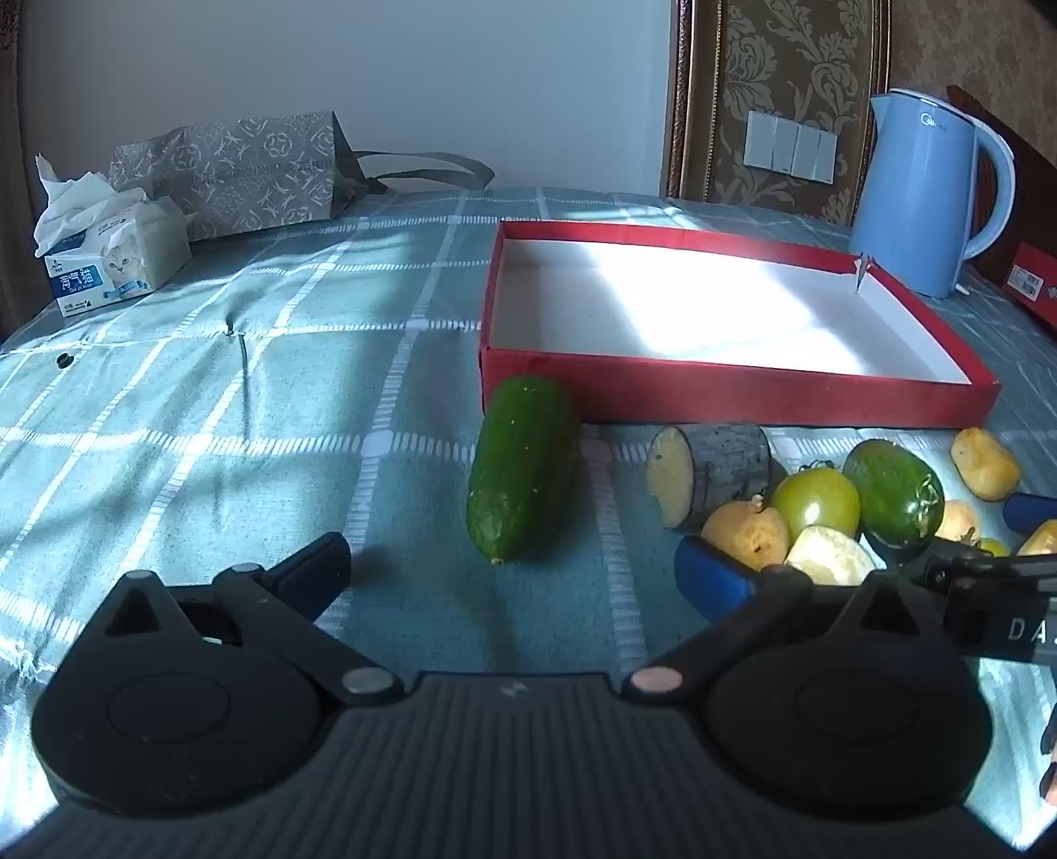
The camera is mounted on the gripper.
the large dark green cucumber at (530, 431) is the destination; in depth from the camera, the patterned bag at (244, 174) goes closer
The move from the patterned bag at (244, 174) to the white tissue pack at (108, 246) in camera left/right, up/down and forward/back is 3 inches to the left, 4 inches down and 4 inches back.
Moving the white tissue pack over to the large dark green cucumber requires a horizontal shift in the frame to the right.
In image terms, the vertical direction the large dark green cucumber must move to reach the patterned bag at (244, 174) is up.
